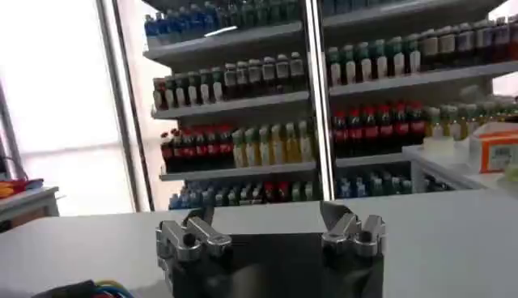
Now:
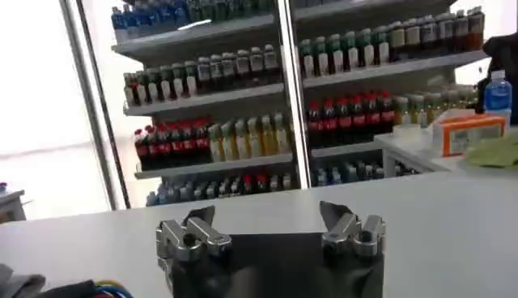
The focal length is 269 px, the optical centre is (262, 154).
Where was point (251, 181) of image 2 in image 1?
[272, 188]
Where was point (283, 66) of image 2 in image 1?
[309, 74]
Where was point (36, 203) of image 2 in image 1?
[69, 199]
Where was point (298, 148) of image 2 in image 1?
[321, 157]
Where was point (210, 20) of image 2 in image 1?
[236, 27]
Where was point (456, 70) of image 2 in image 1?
[493, 80]
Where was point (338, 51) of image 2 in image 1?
[366, 59]
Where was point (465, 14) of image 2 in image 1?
[506, 21]
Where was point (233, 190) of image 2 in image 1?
[254, 196]
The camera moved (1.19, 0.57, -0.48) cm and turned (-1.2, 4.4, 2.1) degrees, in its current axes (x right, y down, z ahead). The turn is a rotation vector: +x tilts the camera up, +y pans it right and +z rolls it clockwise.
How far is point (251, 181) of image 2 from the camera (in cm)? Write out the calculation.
Same point in image 1: (272, 188)
Lens distortion: small
Without the rotation = (272, 188) rotated by (1.2, -4.4, -2.1) degrees = (252, 182)
Disparity in x = 252 - 251 = 1 px, too small to triangulate
Depth ≈ 144.9 cm
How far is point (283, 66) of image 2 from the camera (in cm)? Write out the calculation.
Same point in image 1: (309, 74)
Lens distortion: small
Without the rotation = (309, 74) rotated by (1.2, -4.4, -2.1) degrees = (285, 67)
Disparity in x = 285 - 283 = 2 px, too small to triangulate
Depth ≈ 119.4 cm
